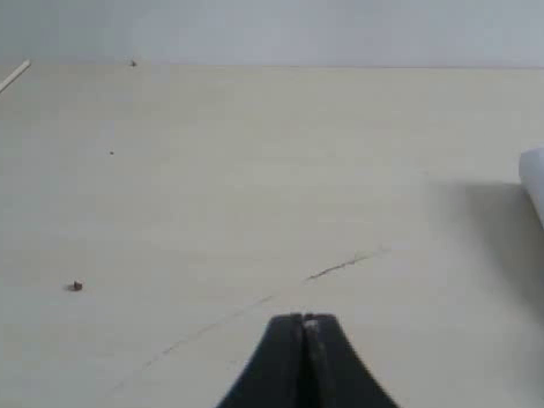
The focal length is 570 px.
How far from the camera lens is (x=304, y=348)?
0.325 feet

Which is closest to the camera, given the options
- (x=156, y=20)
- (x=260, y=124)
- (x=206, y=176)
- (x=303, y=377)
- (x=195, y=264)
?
(x=303, y=377)

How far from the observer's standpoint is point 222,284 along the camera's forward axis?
1.249 feet

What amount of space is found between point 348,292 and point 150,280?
0.133 metres

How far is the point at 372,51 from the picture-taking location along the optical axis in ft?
2.147

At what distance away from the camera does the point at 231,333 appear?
0.346m

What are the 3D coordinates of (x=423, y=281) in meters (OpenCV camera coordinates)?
(0.101, 0.052, 0.375)

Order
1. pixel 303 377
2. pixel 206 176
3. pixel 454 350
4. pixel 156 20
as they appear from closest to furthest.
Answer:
pixel 303 377 → pixel 454 350 → pixel 206 176 → pixel 156 20

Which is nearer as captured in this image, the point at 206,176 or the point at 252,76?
the point at 206,176

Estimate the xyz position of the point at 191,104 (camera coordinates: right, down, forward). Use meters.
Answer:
(-0.084, -0.104, 0.600)

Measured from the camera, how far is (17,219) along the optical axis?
1.471 feet

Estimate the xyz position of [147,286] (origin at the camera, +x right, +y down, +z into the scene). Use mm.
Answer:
(-83, 55, 383)

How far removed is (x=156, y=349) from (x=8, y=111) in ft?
1.237

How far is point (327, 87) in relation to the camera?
628 mm

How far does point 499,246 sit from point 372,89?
274mm

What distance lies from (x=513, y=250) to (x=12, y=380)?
1.079 ft

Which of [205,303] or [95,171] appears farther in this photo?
[95,171]

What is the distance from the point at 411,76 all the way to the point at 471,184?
218 mm

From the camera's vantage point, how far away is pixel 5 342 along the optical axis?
34.9 centimetres

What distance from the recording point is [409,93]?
1.994 feet

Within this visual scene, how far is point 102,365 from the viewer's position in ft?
1.087

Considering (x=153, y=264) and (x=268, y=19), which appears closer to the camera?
(x=153, y=264)

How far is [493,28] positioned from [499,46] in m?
0.024
